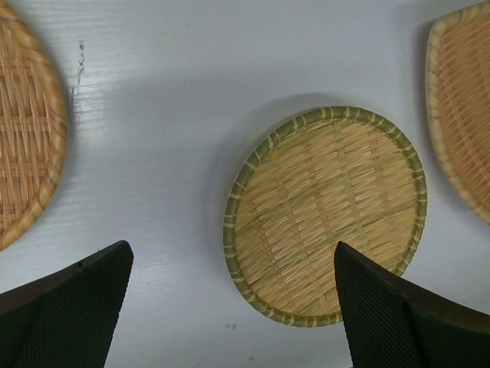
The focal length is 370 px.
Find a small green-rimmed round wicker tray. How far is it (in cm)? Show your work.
Position in the image: (335, 176)
Endpoints: (234, 282), (411, 145)
Size in pixels = √((411 - 234)² + (282 - 145)²) = 224 px
Real size ≈ 17.9 cm
Depth = focal length · real size / size in pixels = 370 · 17.9 / 224 = 29.6 cm
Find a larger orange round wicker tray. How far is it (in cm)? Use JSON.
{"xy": [6, 105], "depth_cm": 20.5}
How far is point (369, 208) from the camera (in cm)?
30.4
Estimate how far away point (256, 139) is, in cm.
27.0
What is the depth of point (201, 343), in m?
0.30
